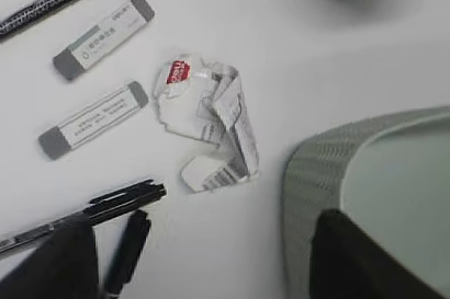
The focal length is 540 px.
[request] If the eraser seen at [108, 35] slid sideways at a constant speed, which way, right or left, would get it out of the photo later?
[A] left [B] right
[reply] B
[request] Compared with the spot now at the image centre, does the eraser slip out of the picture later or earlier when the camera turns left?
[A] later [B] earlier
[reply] A
